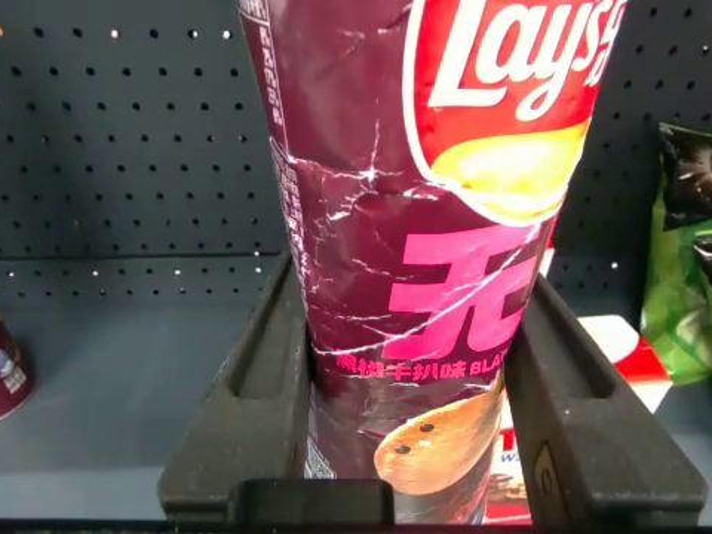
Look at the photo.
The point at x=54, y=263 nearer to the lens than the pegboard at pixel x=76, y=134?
No.
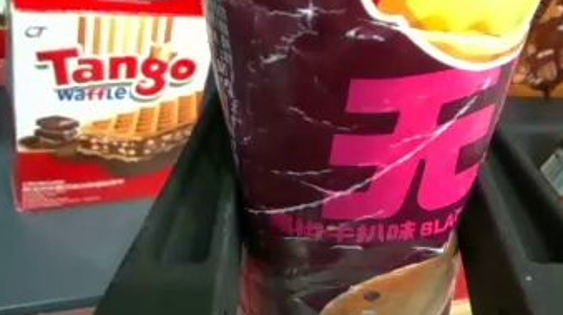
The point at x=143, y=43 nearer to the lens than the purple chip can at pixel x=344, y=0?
No.
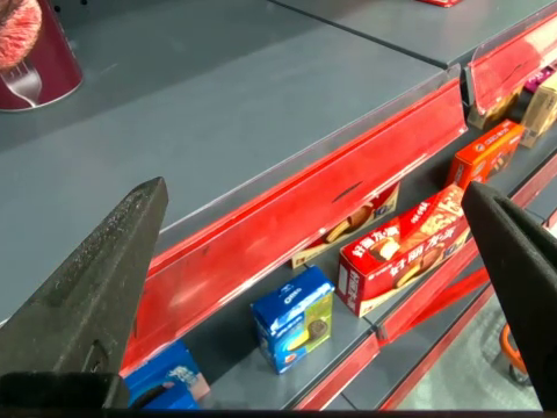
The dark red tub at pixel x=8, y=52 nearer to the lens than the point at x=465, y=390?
Yes.
